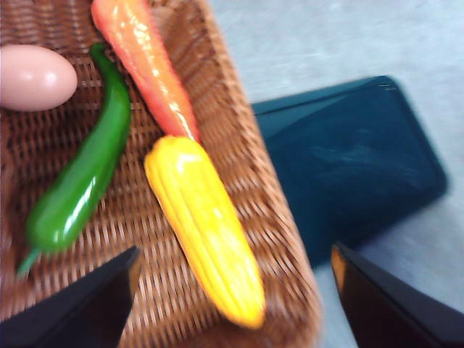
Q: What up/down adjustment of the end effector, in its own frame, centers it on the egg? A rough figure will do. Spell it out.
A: up five centimetres
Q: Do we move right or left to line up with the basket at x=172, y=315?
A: left
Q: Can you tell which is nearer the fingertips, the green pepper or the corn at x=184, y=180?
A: the corn
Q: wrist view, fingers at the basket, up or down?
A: down
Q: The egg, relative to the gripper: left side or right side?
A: left
